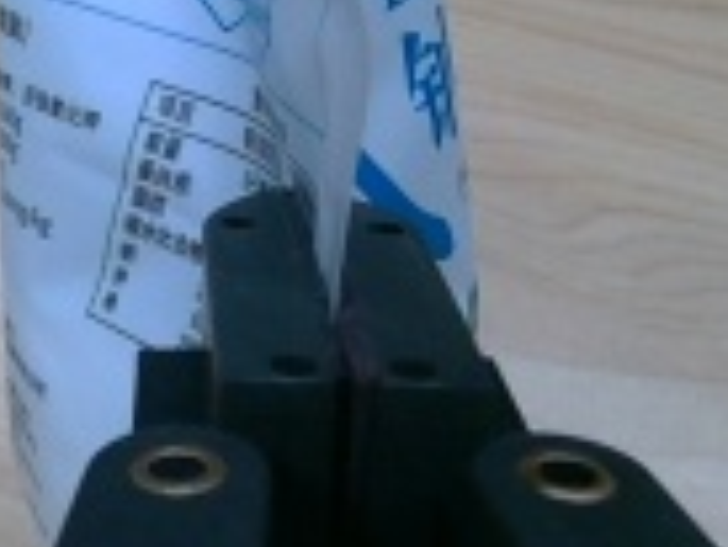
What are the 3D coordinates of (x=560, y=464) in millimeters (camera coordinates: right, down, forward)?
(12, 12, 78)

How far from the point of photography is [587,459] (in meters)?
0.078

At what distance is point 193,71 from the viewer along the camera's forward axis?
0.138m

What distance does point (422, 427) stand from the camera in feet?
0.267

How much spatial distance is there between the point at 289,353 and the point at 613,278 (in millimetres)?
169

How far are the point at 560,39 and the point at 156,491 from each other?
0.227 metres

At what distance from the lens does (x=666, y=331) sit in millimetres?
239

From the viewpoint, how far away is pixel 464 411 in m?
0.082

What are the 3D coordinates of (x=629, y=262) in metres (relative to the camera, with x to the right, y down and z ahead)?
(0.053, -0.002, 0.247)

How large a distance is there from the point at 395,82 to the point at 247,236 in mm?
27

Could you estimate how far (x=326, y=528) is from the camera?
84 mm

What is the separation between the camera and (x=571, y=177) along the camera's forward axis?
10.16 inches

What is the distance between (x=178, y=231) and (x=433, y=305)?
0.194 ft

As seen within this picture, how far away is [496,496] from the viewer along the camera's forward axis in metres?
0.073

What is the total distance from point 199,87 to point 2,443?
0.107 m

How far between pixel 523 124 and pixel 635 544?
0.665 feet

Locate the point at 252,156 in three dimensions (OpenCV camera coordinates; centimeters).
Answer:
(-1.4, -1.4, 14.1)

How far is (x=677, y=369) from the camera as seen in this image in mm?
235
